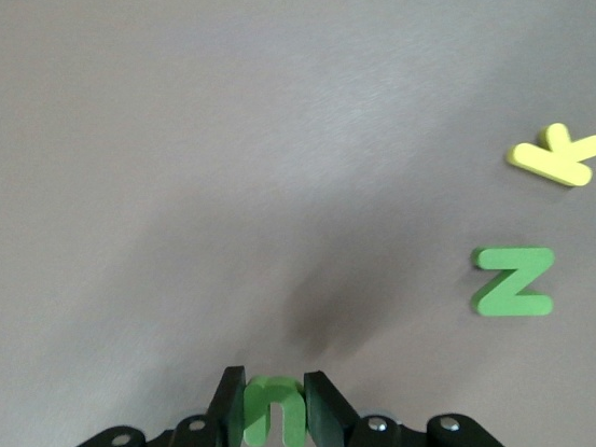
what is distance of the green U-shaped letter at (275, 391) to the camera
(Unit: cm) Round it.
15 cm
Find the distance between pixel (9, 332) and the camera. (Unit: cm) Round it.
19 cm
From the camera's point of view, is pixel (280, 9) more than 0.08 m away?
yes
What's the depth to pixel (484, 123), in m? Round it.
0.18 m
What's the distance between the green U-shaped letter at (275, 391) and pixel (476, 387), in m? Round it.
0.10 m
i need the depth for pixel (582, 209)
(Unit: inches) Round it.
7 in
